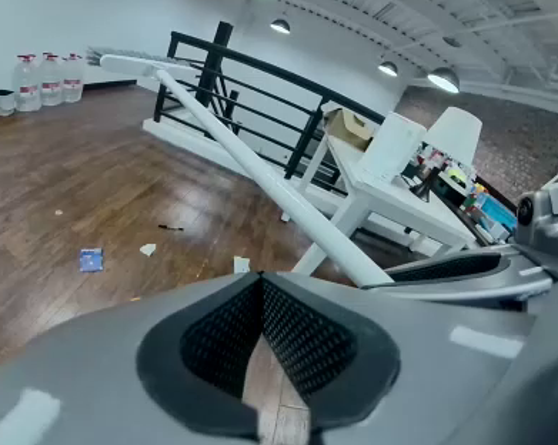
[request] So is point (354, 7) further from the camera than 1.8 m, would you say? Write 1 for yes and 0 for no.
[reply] 1
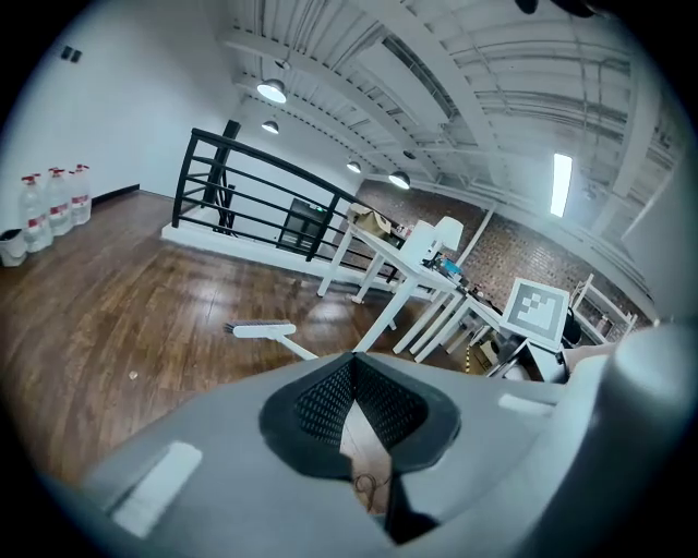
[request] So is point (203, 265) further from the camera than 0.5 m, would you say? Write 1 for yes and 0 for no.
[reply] 1
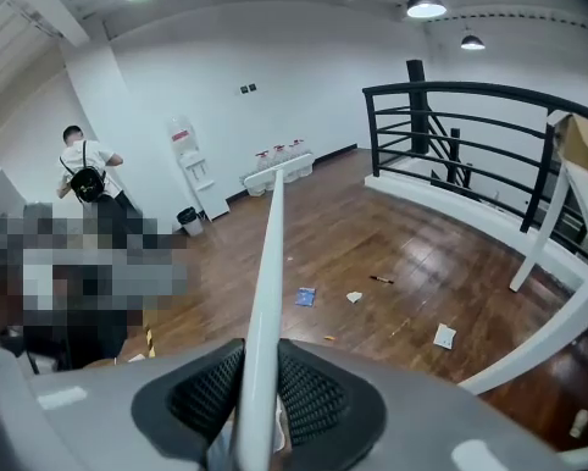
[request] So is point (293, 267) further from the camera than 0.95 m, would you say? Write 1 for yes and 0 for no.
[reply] 1
